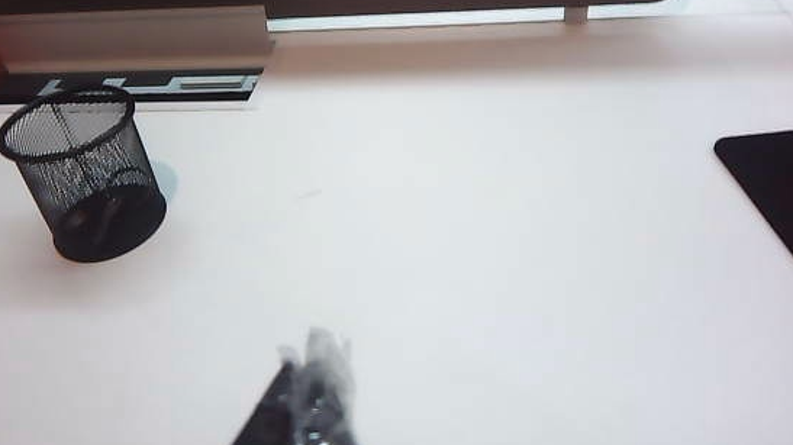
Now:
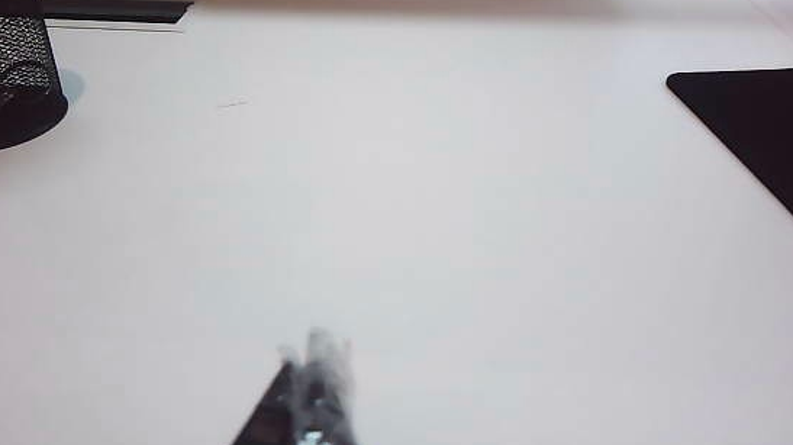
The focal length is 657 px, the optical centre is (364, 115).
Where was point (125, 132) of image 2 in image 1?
[218, 232]
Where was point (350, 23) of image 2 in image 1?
[407, 88]
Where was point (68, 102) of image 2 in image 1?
[166, 200]
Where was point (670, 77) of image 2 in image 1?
[717, 143]
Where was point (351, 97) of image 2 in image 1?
[413, 180]
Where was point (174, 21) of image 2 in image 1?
[246, 97]
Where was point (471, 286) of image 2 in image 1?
[531, 395]
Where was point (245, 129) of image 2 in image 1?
[321, 223]
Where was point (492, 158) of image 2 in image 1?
[546, 248]
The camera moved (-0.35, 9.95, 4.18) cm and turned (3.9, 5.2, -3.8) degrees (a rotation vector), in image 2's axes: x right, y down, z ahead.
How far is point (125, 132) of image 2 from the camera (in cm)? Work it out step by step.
Match in image 1: (218, 232)
Lens distortion: small
Corrected for the turn = (218, 232) rotated by (-3.9, -5.2, 3.8) degrees = (142, 270)
Parallax in y = 270 - 132 = 138 px
Pixels from centre = 270 - 115 = 155 px
Depth = (focal length * move down - pixels from centre * move ahead) / parallax = (657 * 9.95 - 155 * 4.18) / 138 = (6537.15 - 647.9) / 138 = 5889.25 / 138 = 42.7 cm
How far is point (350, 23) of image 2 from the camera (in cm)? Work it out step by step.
Match in image 1: (407, 88)
Lens distortion: small
Corrected for the turn = (407, 88) rotated by (-3.9, -5.2, 3.8) degrees = (348, 134)
Parallax in y = 134 - 23 = 111 px
Pixels from centre = 134 - 115 = 19 px
Depth = (focal length * move down - pixels from centre * move ahead) / parallax = (657 * 9.95 - 19 * 4.18) / 111 = (6537.15 - 79.42) / 111 = 6457.73 / 111 = 58.2 cm
